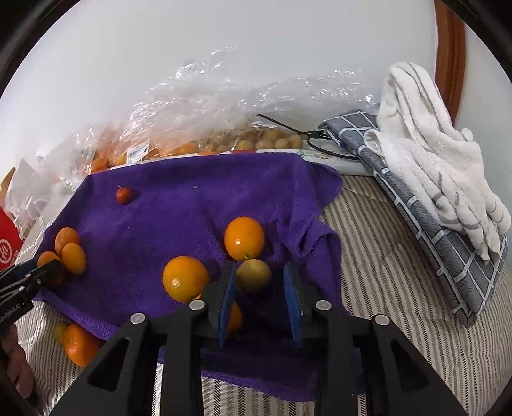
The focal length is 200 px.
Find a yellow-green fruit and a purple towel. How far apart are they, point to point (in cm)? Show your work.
Yellow-green fruit: pixel (253, 273), depth: about 12.5 cm
Purple towel: pixel (184, 207), depth: about 20.4 cm
Gap in the image plane: about 9.2 cm
Depth gap = 20.4 - 12.5 = 7.9 cm
Straight-line distance = sqrt(gap in the image plane^2 + depth gap^2) = sqrt(9.2^2 + 7.9^2) = 12.1 cm
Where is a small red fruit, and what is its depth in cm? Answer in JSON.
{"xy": [123, 195], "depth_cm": 21.2}
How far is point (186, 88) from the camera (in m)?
0.256
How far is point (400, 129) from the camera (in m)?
0.179
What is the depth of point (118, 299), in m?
0.128
